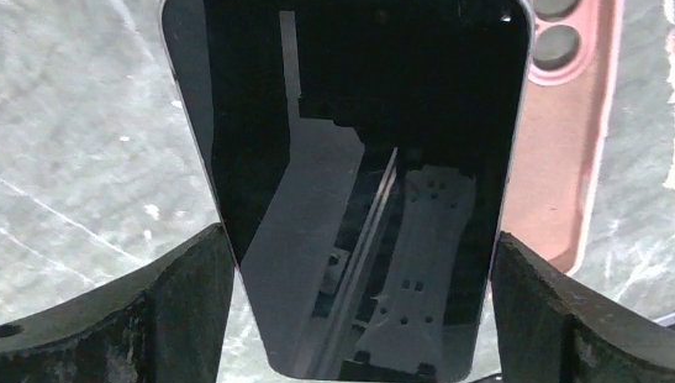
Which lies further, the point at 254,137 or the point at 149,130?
the point at 149,130

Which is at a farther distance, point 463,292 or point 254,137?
point 463,292

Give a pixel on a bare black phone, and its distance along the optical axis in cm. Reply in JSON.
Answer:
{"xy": [360, 162], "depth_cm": 11.9}

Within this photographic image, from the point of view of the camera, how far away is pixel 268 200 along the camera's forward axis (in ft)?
0.427

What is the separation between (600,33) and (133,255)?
0.190 metres

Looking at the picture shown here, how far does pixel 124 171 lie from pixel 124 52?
0.152ft

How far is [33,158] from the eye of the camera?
0.184m

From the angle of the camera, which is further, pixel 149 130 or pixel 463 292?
pixel 149 130

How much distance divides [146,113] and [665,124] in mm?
188

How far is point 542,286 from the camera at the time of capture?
10.1 cm

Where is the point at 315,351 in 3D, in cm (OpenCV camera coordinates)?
(-0.7, 5.1, 17.4)

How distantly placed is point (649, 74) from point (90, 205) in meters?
0.205

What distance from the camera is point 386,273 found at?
0.473ft

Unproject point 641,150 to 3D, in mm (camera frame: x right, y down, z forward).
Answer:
(122, -16, 202)

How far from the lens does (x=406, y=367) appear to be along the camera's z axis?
0.573ft

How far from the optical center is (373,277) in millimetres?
146

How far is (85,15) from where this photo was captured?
15.2 centimetres

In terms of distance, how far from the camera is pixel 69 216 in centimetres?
20.3
